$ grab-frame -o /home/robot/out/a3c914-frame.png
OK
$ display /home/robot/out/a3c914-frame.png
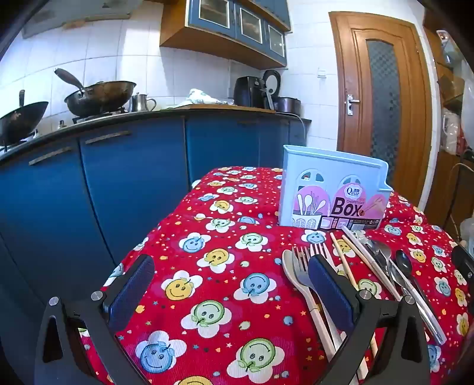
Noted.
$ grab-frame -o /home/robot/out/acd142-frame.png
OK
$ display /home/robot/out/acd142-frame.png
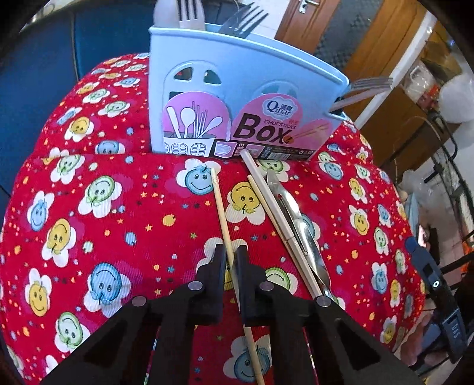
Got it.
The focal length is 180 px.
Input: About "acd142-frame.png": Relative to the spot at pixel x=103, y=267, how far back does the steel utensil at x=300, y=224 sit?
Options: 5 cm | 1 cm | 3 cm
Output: 5 cm
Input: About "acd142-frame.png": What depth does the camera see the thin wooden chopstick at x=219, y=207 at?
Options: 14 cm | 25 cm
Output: 14 cm
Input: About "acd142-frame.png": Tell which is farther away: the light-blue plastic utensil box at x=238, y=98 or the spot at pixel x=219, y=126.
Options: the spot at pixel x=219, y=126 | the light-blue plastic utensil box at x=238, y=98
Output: the spot at pixel x=219, y=126
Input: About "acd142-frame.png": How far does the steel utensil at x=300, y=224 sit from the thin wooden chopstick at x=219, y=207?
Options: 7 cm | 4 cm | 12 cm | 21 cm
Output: 7 cm
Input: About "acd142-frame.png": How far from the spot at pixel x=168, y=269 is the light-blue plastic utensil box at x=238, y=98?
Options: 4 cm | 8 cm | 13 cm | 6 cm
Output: 13 cm
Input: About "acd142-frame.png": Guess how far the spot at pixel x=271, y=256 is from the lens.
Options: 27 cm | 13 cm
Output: 13 cm
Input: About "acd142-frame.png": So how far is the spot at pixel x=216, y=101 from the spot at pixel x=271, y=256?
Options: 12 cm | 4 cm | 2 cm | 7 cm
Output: 12 cm
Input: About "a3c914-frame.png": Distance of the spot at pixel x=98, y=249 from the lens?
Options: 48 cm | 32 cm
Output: 48 cm
